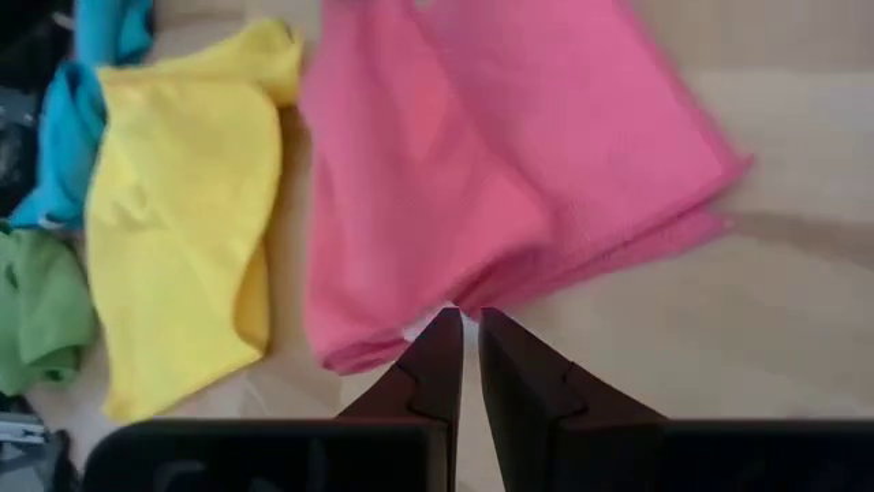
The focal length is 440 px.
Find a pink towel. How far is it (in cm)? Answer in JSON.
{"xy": [526, 161], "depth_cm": 18.3}
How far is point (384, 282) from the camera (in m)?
0.181
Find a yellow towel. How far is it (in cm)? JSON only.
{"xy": [186, 175], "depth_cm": 27.3}
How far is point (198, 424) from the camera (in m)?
0.036
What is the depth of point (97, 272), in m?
0.362
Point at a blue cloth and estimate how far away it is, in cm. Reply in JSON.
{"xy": [114, 33], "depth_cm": 35.1}
